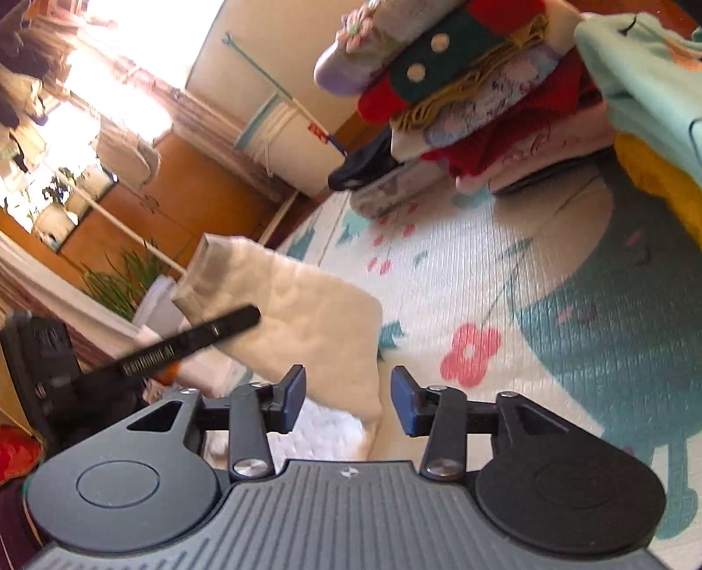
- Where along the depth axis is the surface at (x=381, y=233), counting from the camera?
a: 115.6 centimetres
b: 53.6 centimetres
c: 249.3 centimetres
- b
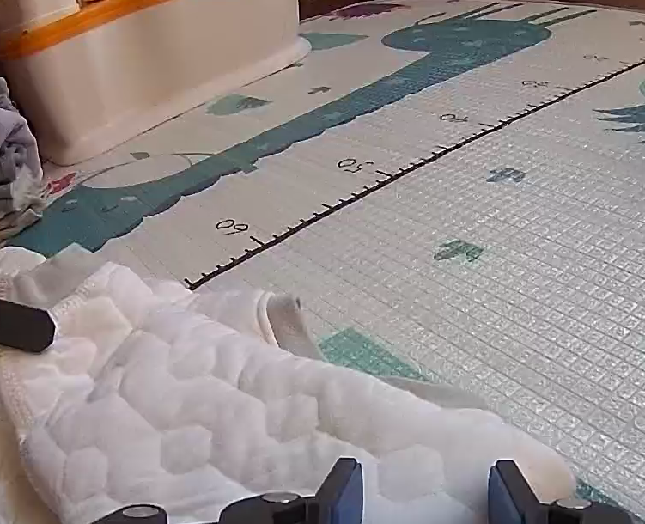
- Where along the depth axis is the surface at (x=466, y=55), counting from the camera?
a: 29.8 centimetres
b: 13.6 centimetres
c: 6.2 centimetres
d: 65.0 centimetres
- d
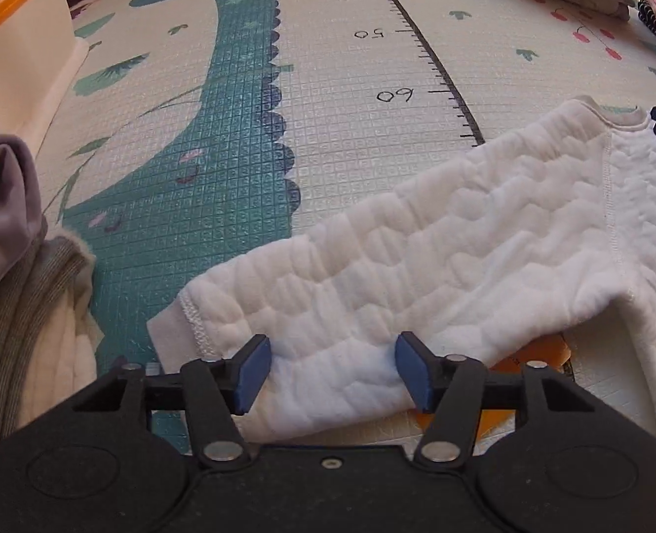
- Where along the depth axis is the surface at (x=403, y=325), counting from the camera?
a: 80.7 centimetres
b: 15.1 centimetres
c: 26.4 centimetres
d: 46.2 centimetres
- b
